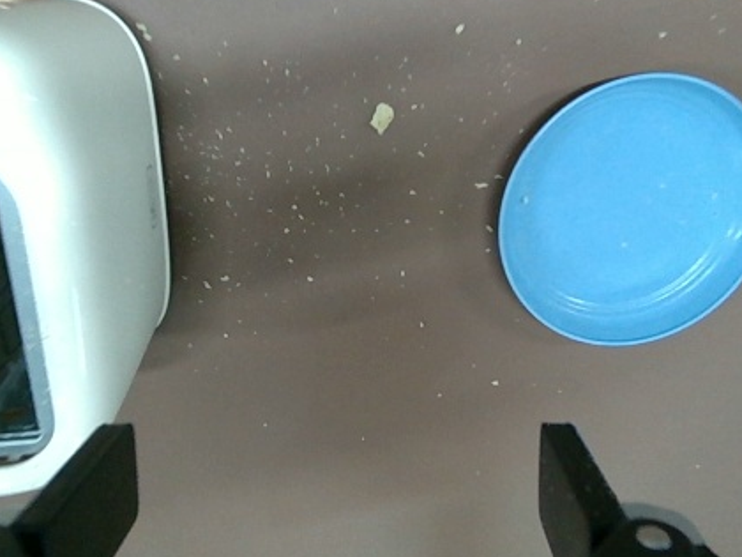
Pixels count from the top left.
the blue plate - width (cm)	19.6
depth to the blue plate (cm)	48.2
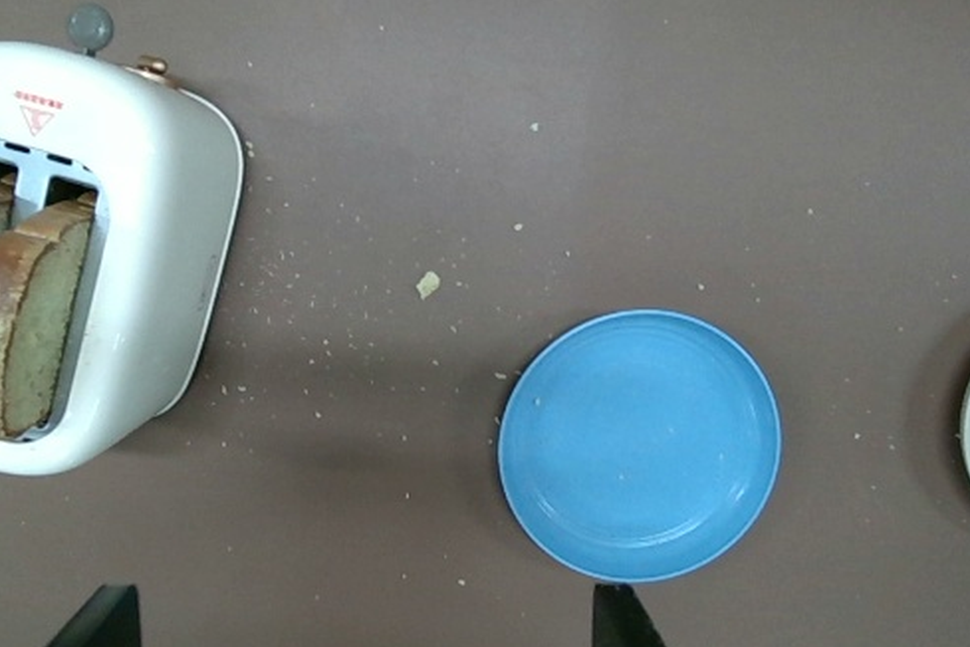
depth to the blue plate (cm)	55.2
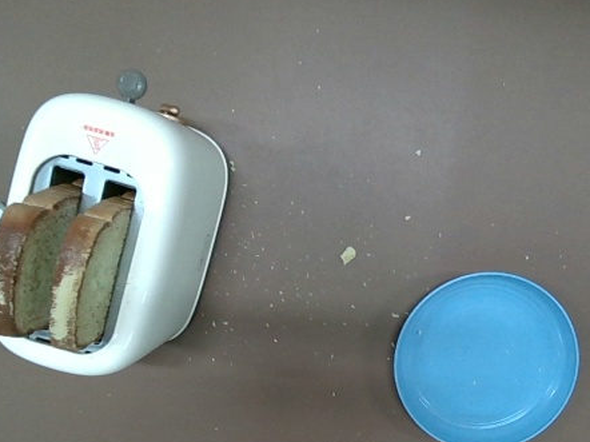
depth to the blue plate (cm)	56.8
